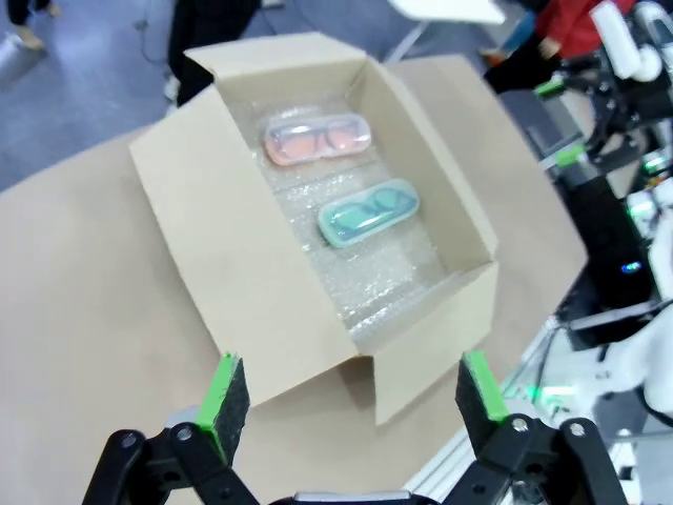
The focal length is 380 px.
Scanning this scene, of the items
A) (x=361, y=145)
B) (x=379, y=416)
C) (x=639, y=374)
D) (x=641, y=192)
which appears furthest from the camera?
(x=641, y=192)

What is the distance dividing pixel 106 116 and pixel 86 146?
16.4 cm

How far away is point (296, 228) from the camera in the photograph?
0.49 metres

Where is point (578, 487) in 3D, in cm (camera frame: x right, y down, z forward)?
(6.1, 5.7, 6.9)

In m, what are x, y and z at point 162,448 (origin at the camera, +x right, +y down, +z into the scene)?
(-0.049, 0.053, 0.090)

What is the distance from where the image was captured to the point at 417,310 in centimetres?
46.1

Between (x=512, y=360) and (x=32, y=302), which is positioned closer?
(x=32, y=302)

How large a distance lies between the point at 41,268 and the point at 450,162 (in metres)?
0.62

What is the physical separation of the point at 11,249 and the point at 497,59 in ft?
10.24

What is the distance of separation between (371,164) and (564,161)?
0.29 meters

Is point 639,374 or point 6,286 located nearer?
point 6,286

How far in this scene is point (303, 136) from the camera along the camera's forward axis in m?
0.51

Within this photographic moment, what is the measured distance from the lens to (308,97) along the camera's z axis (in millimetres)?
541

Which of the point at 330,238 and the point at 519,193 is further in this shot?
the point at 519,193

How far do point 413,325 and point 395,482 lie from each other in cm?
22.9

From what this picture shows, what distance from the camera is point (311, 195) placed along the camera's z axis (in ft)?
1.70

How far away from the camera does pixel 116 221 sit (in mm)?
398

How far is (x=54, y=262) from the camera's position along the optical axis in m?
0.35

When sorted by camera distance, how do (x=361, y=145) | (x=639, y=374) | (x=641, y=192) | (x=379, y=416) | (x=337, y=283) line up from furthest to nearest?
(x=641, y=192), (x=639, y=374), (x=361, y=145), (x=337, y=283), (x=379, y=416)

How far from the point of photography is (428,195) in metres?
0.55

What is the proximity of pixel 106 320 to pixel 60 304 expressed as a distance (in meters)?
0.06

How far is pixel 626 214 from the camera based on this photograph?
1.44m

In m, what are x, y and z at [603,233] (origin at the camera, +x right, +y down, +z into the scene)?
(1.344, -0.129, 1.592)
